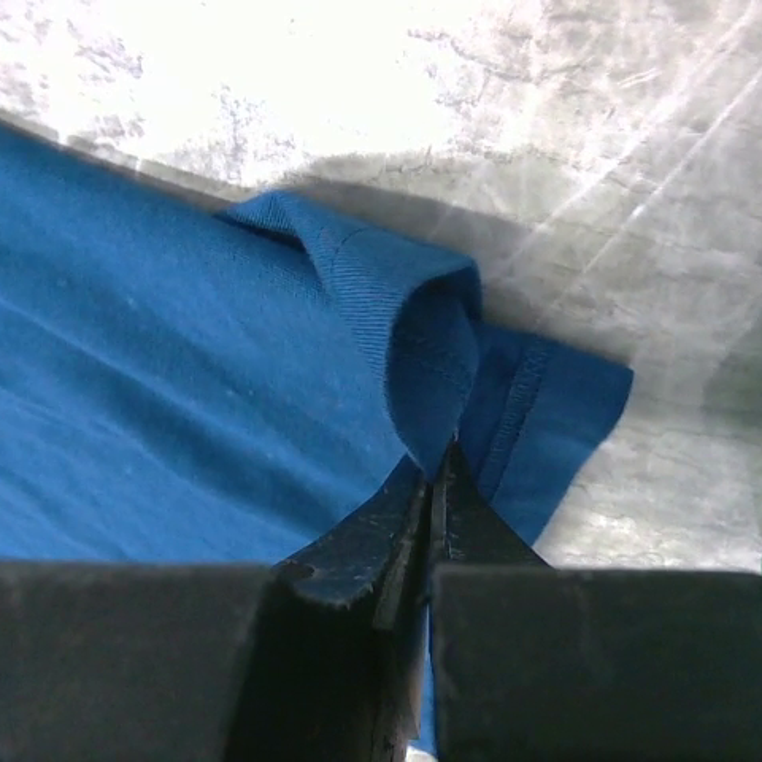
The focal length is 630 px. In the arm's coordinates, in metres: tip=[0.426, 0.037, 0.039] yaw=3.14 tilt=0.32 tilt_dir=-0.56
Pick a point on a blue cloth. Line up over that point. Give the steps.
Blue cloth: pixel (177, 381)
Where the gripper would land: (461, 396)
Gap right in the picture ≈ -0.077 m
Gap up in the picture ≈ 0.001 m
Picture right, in the arm's axes = (cos(yaw), sin(yaw)) = (cos(3.14), sin(3.14)) = (-1.000, 0.002)
Picture up, in the arm's axes = (-sin(yaw), cos(yaw)) = (-0.002, -1.000)
Move = gap right × picture right + gap up × picture up = -0.077 × (-1.000, 0.002) + 0.001 × (-0.002, -1.000) = (0.077, -0.001) m
Goal = tip + move = (0.426, 0.037) + (0.077, -0.001) = (0.503, 0.036) m
Length of the move = √(0.077² + (-0.001)²) = 0.077 m
Lined up before moving (within 0.02 m)? 0.077 ≥ 0.02, so no
